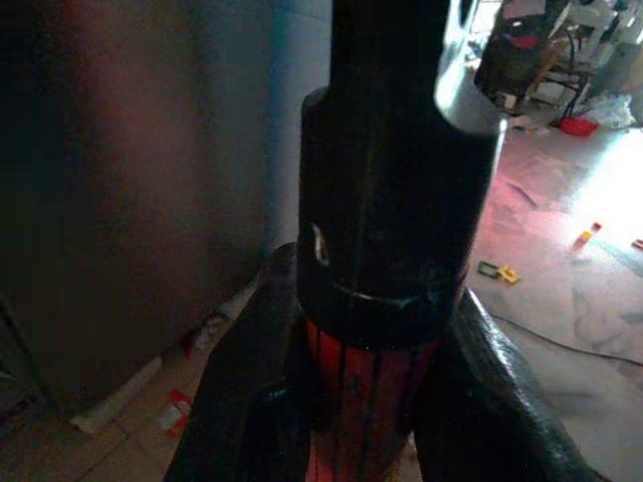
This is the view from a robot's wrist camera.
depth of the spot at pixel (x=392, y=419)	7.0 cm.
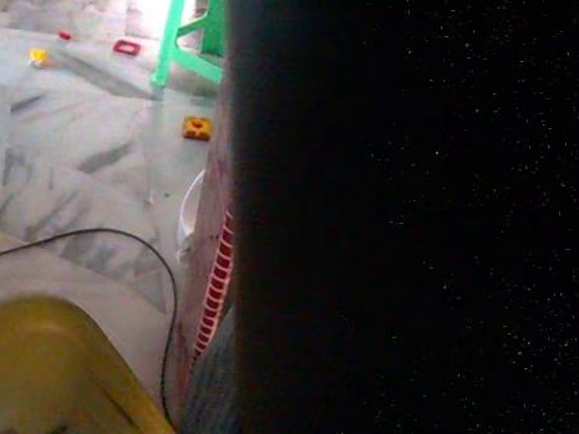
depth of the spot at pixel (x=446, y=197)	6.8 cm.
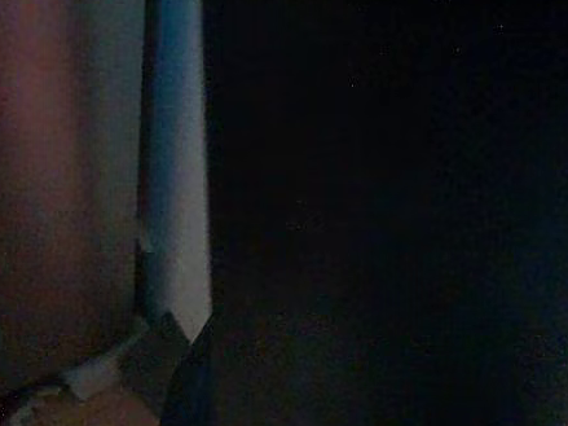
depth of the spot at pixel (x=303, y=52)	4.2 cm.
